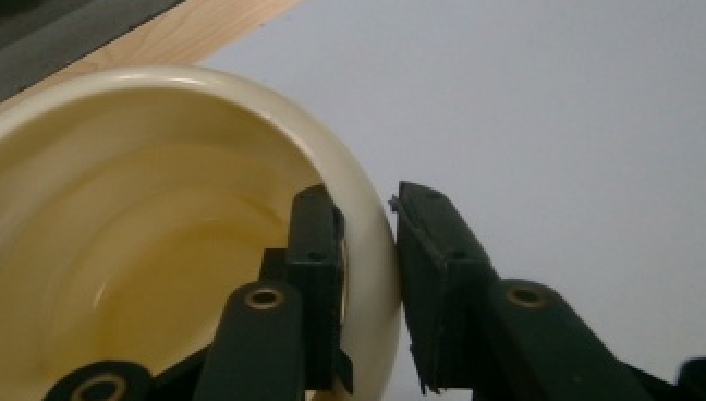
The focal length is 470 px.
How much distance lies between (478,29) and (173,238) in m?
0.264

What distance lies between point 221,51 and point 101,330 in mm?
226

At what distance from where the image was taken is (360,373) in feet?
0.286

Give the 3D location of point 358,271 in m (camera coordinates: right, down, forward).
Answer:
(0.001, 0.014, 0.092)

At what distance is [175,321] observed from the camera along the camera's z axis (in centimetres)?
16.1

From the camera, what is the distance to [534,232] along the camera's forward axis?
252 millimetres

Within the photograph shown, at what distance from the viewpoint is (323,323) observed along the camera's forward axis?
7.3cm

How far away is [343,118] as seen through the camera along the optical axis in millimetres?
291

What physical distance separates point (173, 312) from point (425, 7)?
0.284 m

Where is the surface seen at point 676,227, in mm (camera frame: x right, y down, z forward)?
(165, 14, 253)

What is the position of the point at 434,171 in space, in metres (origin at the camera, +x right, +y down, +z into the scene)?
(0.045, -0.017, 0.271)

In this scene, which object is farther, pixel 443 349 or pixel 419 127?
pixel 419 127

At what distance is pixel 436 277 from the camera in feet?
0.252

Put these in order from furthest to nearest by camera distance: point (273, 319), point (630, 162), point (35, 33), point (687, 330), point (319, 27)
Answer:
point (35, 33) > point (319, 27) > point (630, 162) > point (687, 330) > point (273, 319)

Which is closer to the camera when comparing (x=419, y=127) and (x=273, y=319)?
(x=273, y=319)

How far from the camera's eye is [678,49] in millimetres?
323

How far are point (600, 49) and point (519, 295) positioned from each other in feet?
1.015

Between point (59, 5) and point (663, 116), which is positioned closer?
point (663, 116)

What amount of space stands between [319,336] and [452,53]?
0.285 metres

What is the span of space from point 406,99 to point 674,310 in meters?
0.177

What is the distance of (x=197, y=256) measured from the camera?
0.166 meters

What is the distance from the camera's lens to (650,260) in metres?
0.244

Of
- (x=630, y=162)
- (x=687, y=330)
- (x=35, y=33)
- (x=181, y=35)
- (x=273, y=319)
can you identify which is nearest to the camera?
(x=273, y=319)
